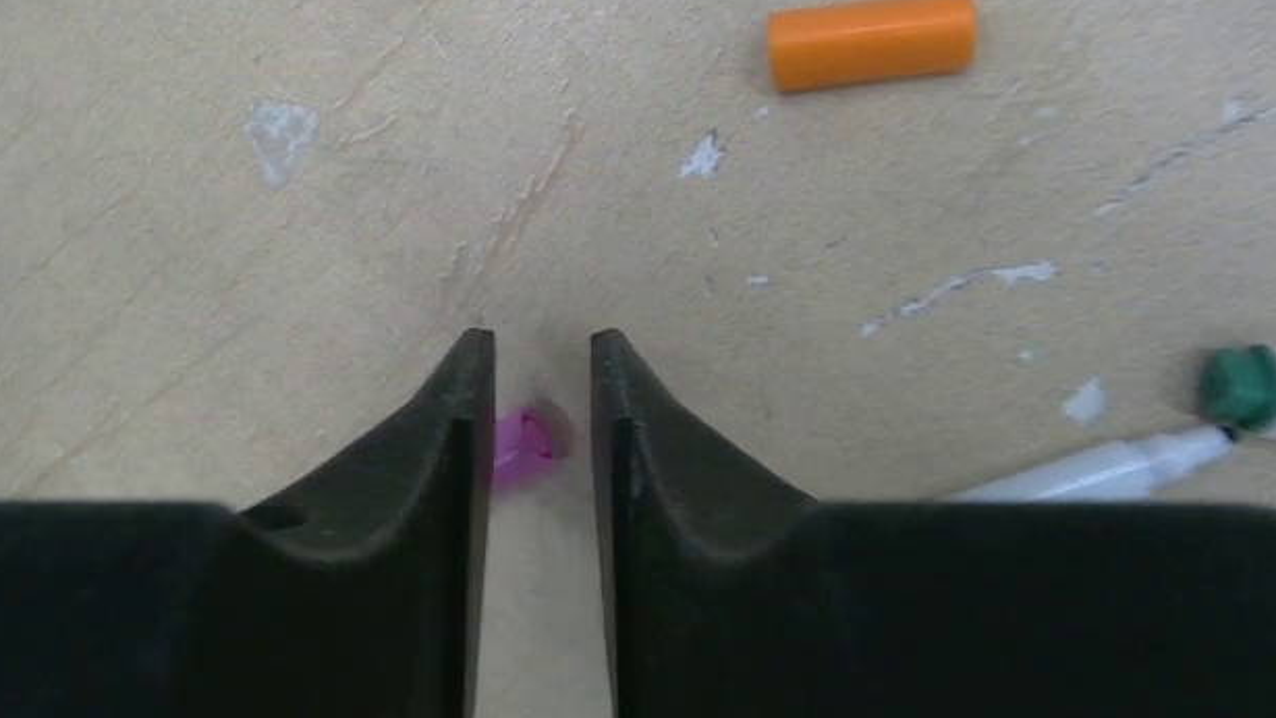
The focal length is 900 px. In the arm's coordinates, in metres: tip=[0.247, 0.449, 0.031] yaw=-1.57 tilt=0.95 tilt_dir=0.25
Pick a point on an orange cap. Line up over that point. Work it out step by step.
Orange cap: pixel (886, 38)
Spot straight below the gripper: (569, 340)
Gap right in the image: about 0.054 m
Gap up in the image: about 0.049 m
Image right, in the arm's axes = (cos(yaw), sin(yaw)) = (cos(-1.57), sin(-1.57)) = (0.001, -1.000)
Image up, in the arm's axes = (-sin(yaw), cos(yaw)) = (1.000, 0.001)
Move = gap right * image right + gap up * image up = 0.054 * (0.001, -1.000) + 0.049 * (1.000, 0.001) = (0.049, -0.054) m
Target = tip + move = (0.247, 0.449) + (0.049, -0.054) = (0.296, 0.395) m
Distance to move = sqrt(0.049^2 + (-0.054)^2) = 0.073 m
Already lined up (within 0.02 m)? 0.073 >= 0.02, so no
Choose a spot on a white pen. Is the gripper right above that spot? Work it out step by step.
White pen: pixel (1119, 470)
Spot straight below the gripper: (569, 340)
Gap right in the image: about 0.087 m
Gap up in the image: about -0.016 m
Image right, in the arm's axes = (cos(yaw), sin(yaw)) = (cos(-1.57), sin(-1.57)) = (0.001, -1.000)
Image up, in the arm's axes = (-sin(yaw), cos(yaw)) = (1.000, 0.001)
Move = gap right * image right + gap up * image up = 0.087 * (0.001, -1.000) + (-0.016) * (1.000, 0.001) = (-0.016, -0.087) m
Target = tip + move = (0.247, 0.449) + (-0.016, -0.087) = (0.231, 0.362) m
Distance to move = sqrt((-0.016)^2 + (-0.087)^2) = 0.088 m
Lined up (within 0.02 m)? 0.088 >= 0.02, so no
